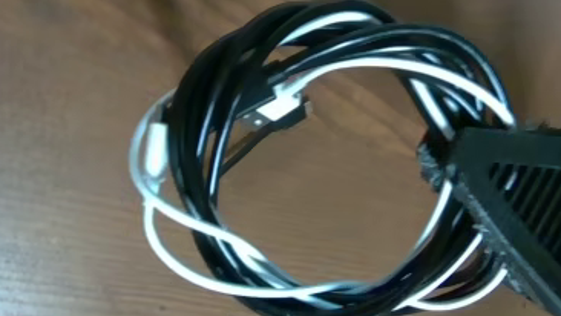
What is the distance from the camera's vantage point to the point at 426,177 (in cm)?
17.3

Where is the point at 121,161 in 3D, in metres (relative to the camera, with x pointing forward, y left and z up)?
(0.262, 0.084, -0.002)

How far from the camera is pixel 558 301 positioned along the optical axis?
0.163 meters

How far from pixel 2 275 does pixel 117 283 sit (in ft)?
0.189

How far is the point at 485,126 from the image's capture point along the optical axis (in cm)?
16.3

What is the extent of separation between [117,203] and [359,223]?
0.181 meters

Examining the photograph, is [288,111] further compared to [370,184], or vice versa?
[370,184]

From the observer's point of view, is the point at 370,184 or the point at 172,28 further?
the point at 370,184

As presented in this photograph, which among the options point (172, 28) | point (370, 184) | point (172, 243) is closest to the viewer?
point (172, 28)

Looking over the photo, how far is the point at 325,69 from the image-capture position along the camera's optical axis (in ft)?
0.519

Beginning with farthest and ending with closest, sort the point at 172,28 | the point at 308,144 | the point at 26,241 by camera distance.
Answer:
the point at 308,144 > the point at 172,28 > the point at 26,241

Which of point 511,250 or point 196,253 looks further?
point 196,253

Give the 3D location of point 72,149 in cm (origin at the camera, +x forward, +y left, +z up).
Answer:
(24.7, 10.4, 0.4)

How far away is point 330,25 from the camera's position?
15.5 centimetres

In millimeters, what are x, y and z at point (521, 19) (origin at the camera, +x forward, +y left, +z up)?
(440, -211, 121)

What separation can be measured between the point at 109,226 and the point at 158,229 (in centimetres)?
2.8

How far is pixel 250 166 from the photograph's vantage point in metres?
0.308

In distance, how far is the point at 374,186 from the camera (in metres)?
0.371

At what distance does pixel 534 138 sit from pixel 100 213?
0.674 ft

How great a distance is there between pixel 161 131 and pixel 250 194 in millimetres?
160

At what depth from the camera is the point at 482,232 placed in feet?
0.554

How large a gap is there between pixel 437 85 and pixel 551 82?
391mm

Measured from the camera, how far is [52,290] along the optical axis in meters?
0.252
